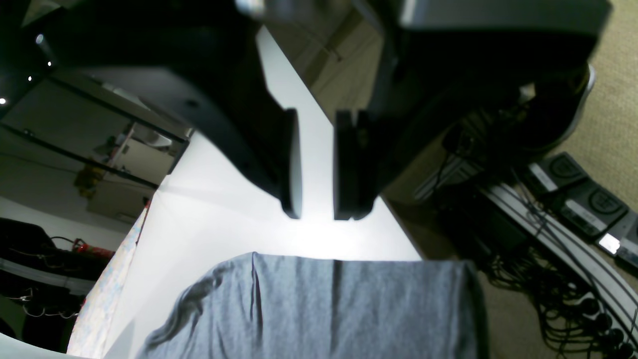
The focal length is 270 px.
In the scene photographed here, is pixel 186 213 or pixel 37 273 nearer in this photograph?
pixel 186 213

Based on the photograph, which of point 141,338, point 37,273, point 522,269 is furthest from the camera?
point 37,273

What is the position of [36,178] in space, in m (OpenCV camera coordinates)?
(-2.628, -0.008, 2.463)

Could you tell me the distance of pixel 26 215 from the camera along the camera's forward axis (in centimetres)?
226.1

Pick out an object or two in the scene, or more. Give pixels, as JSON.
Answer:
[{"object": "cables", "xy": [548, 279]}]

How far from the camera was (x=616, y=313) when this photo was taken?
51.7 cm

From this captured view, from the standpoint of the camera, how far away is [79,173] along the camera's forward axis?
2723 millimetres

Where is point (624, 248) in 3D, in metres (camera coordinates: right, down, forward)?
(0.652, 0.148, 0.556)

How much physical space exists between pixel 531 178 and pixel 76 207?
342.4cm

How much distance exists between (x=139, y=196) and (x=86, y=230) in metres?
0.58

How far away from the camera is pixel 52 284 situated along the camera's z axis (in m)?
1.10

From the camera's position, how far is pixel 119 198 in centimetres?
284.9

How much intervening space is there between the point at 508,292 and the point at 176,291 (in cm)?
77.3

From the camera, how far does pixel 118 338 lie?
582 mm

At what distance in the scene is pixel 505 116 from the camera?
823mm

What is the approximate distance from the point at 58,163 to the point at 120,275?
2.70 metres

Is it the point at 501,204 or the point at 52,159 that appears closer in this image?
the point at 501,204

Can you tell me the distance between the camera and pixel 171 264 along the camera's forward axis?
1.791ft
